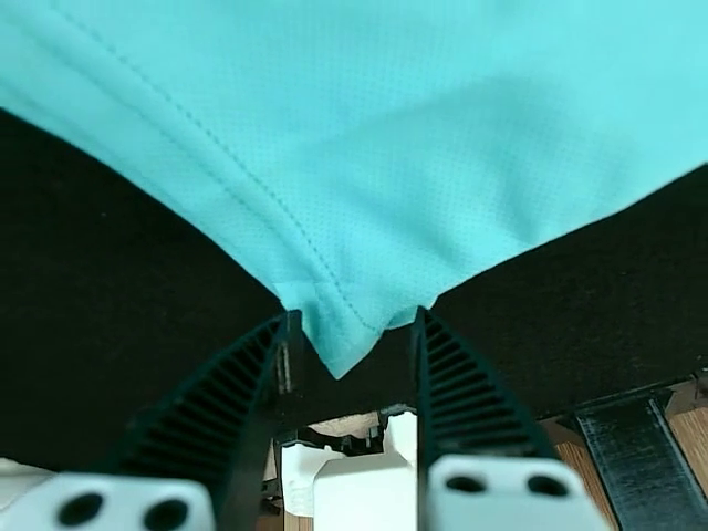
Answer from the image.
Question: How far apart, point to point, are the surface at (102, 332) and the surface at (139, 138)?
Answer: Roughly 8.6 cm.

Question: Can you estimate how far the surface at (253, 397) is from the surface at (328, 204)?
Answer: Roughly 5.2 cm.

Question: Estimate how far from the lens the surface at (102, 332) is.
Answer: Roughly 17.4 cm.

